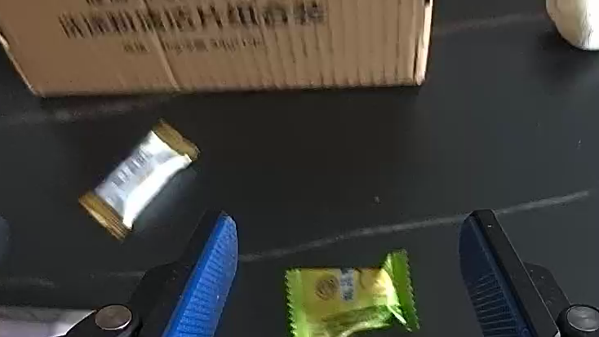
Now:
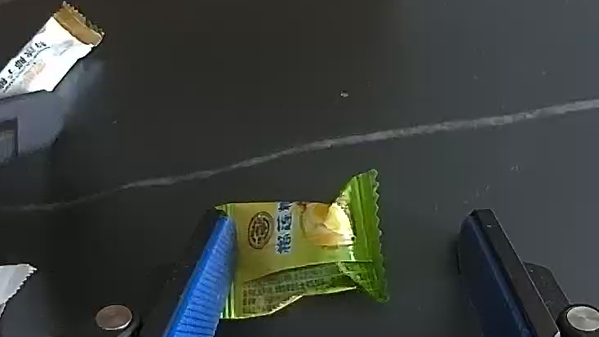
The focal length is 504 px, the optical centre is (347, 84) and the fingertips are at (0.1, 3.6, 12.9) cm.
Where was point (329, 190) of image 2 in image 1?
[376, 261]
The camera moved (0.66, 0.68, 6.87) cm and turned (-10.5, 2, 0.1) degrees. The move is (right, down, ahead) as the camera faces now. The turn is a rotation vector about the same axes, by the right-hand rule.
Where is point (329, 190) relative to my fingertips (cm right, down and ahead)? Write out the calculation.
Same point in image 1: (376, 261)
Lens distortion: too large to triangulate
Depth by eye ≈ 13.5 cm
Right of the camera = (x − centre x) × depth / focal length = (329 − 347) × 13.5 / 504 = -0.5 cm
Down from the camera = (y − centre y) × depth / focal length = (190 − 84) × 13.5 / 504 = 2.8 cm
Offset = (right, down, depth) − fingertips = (-0.5, 2.8, 13.5) − (0.1, 3.6, 12.9) = (-0.6, -0.8, 0.6) cm
Would the fingertips close on that exact spot? maybe
